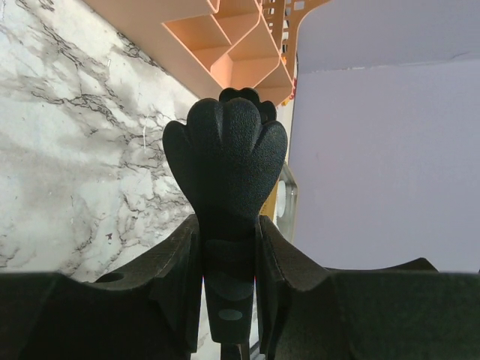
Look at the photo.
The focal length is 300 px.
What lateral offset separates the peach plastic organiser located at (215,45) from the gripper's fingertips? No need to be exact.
Something like 2 cm to the left.
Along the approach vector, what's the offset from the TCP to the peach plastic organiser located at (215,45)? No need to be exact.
The peach plastic organiser located at (215,45): 21 cm.
